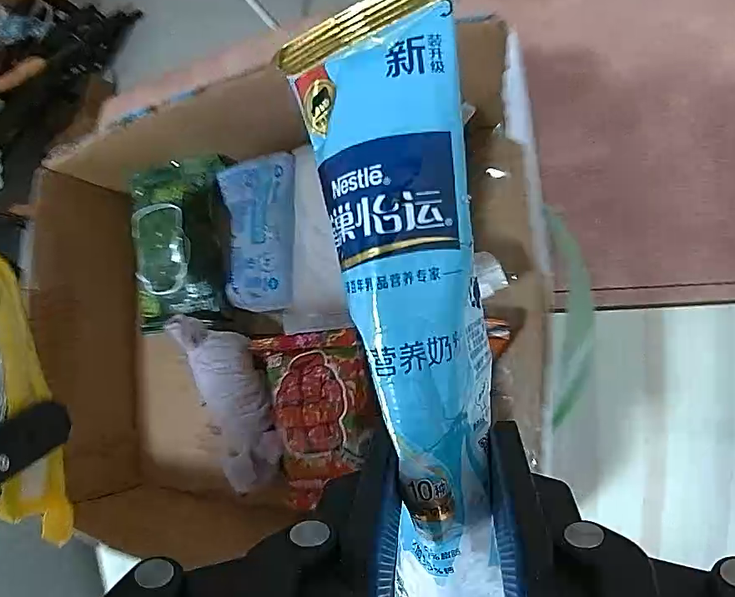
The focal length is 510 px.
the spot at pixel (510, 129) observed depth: 186 mm.
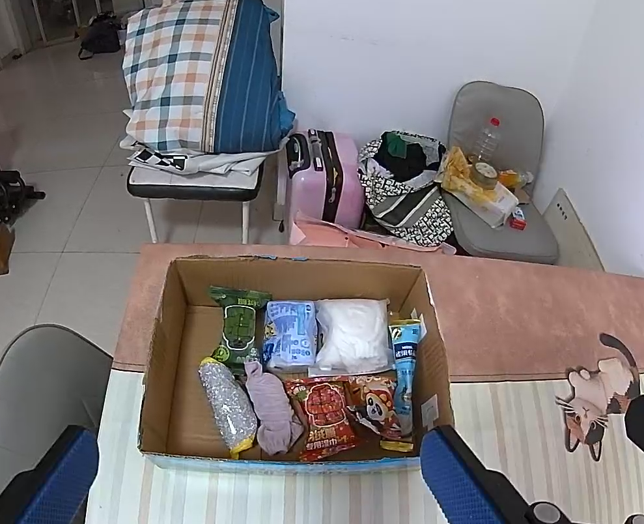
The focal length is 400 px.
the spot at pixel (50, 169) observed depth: 1876 mm.
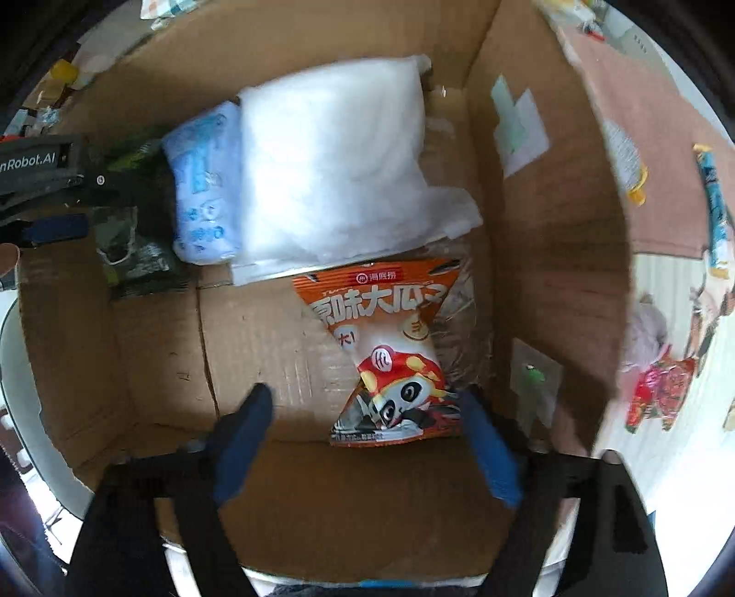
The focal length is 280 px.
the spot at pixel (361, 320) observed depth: 147 mm.
